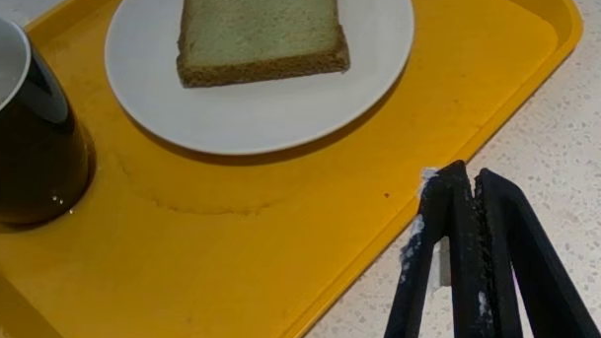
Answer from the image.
Q1. If you measured straight from the point at (275, 150) to the bread at pixel (262, 0) with a ruler, what would you get? Use millimetres. Leave out the unit.
A1. 106

Q2. For this image, is the point at (275, 150) less than 600 millimetres away from the camera?
A2. yes

Q3. Please determine how far apart the point at (32, 55) and the point at (237, 109) are. Use millimetres. Leave out the unit.
A3. 119

Q4. How far is the bread at pixel (262, 0) from me, looking through this camera? Use millimetres. Leave out the unit.
A4. 445

Q5. Say the depth of the point at (237, 109). Use millimetres. Leave out the unit.
A5. 420

Q6. What's the depth to the point at (133, 261)? Use millimetres. Leave out the unit.
A6. 382

Q7. Calculate the distance from the point at (495, 8) to the point at (233, 11). Use millimetres. Leave out the unit.
A7. 182

Q8. camera to the point at (495, 8) distance pls
Use millimetres. Leave out the unit.
A8. 453

